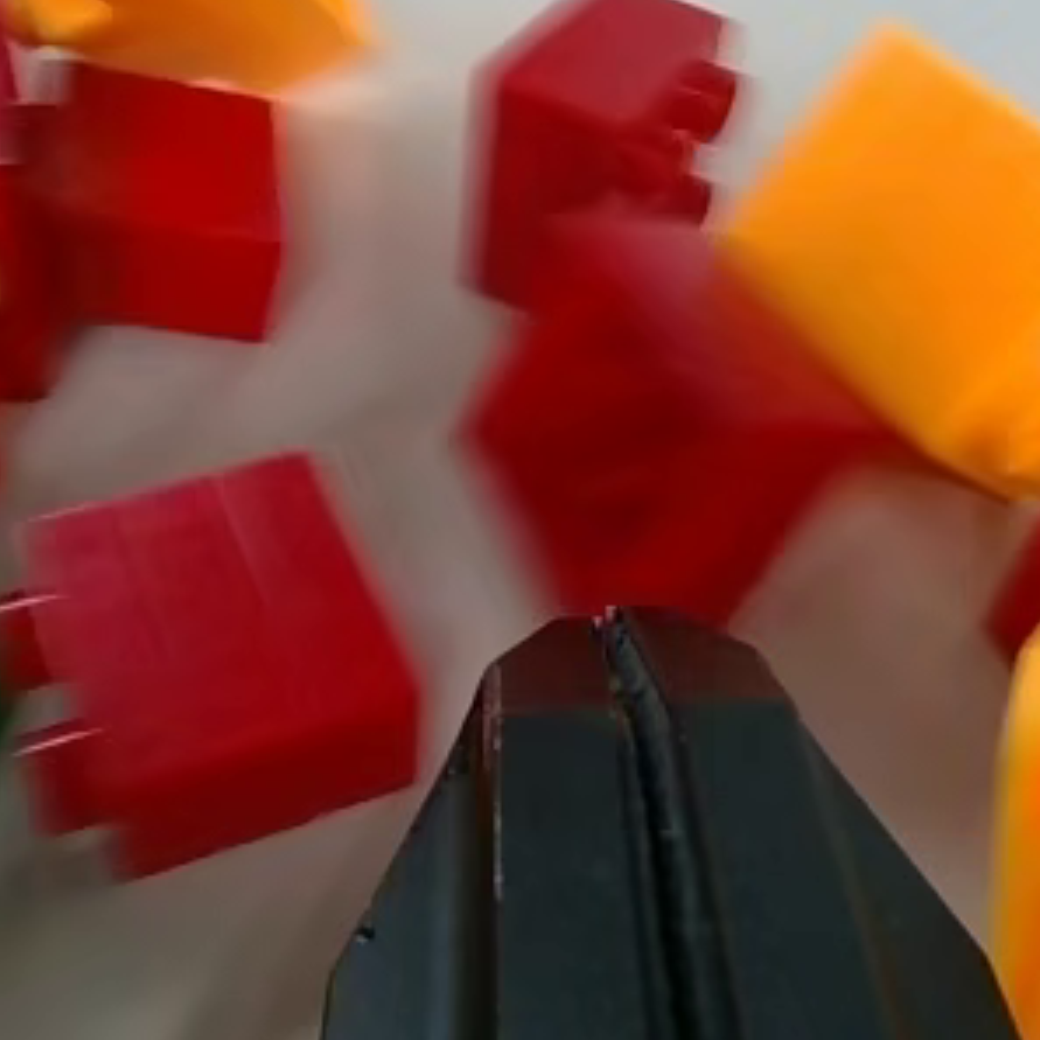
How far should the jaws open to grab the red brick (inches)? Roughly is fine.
1

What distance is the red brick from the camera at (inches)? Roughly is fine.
5

